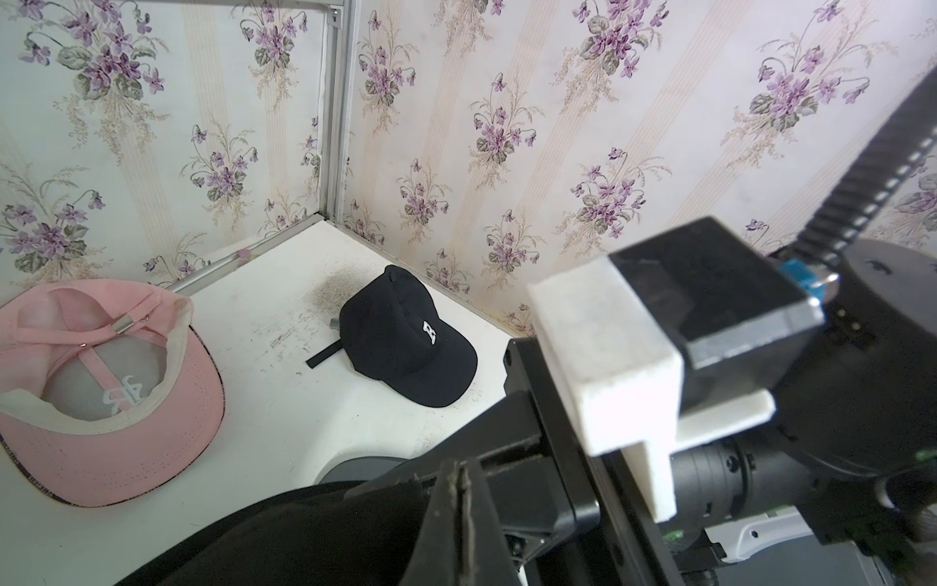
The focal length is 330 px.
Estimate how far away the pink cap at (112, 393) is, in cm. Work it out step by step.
Physical size ≈ 26.3 cm
Endpoints: (112, 280), (112, 503)
Apparent size = 503 − 280 = 223 px
Distance = focal length × physical size ÷ apparent size = 330 × 26.3 ÷ 223 = 38.9 cm
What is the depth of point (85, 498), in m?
0.310
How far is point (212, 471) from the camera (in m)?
0.381
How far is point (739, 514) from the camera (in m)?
0.135
